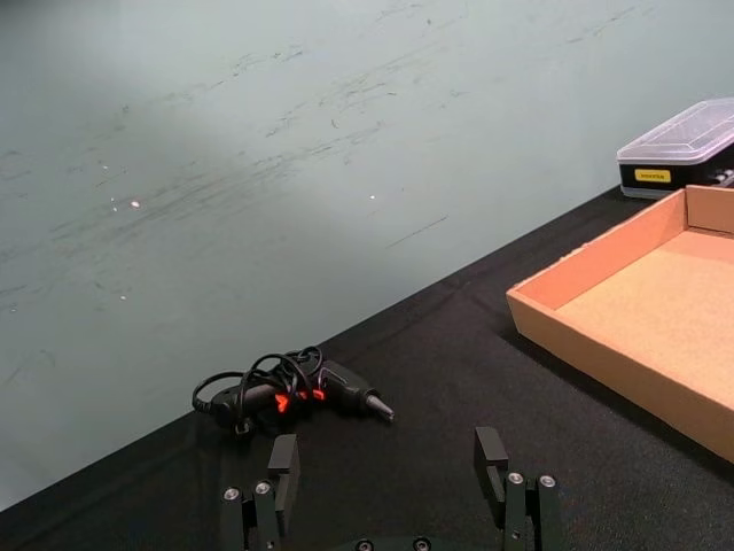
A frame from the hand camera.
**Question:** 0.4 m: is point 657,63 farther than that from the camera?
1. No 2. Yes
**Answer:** 2. Yes

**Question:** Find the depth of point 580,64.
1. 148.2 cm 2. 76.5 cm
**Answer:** 2. 76.5 cm

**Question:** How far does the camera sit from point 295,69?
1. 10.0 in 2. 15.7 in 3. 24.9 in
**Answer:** 3. 24.9 in

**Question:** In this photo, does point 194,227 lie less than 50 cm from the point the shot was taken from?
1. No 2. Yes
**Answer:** 1. No

